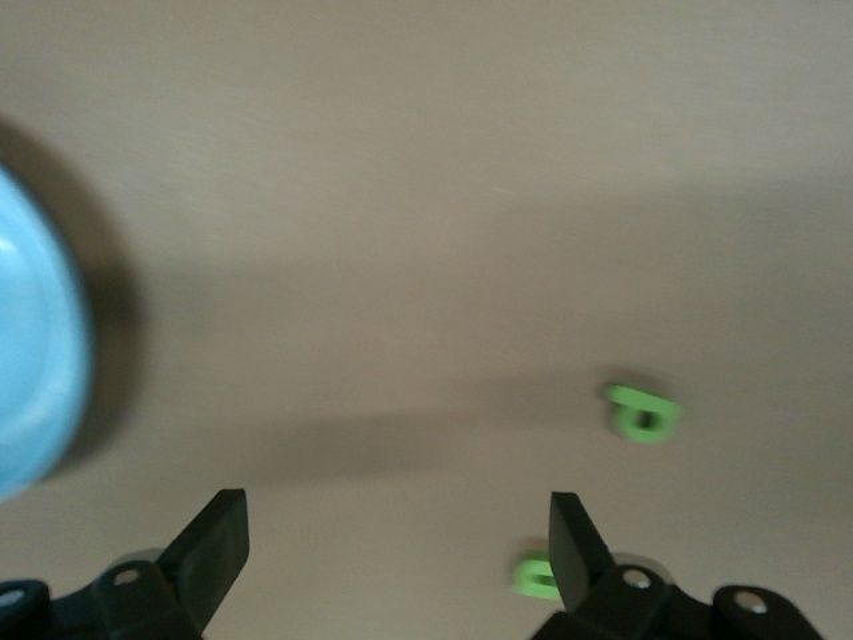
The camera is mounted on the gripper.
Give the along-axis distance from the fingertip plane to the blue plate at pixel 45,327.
About 86 mm.
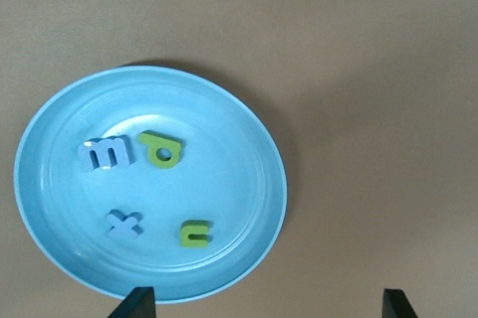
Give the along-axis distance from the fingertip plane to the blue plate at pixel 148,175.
About 147 mm.
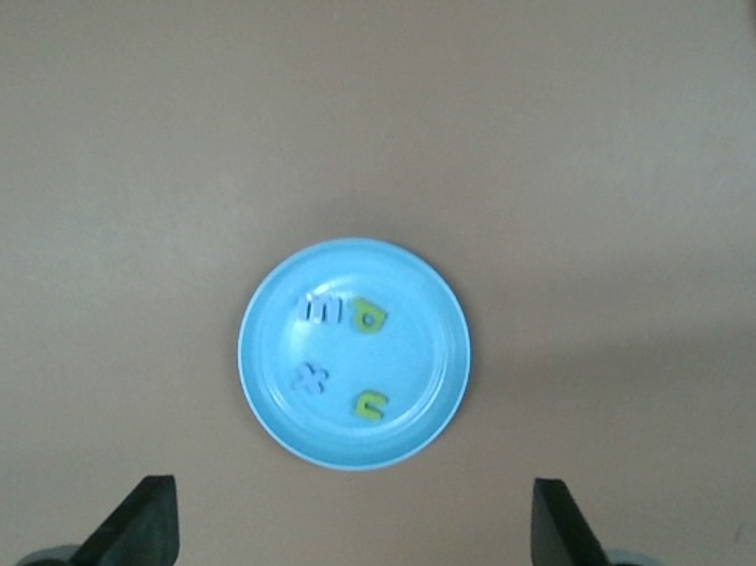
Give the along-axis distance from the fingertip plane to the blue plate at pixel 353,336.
About 373 mm.
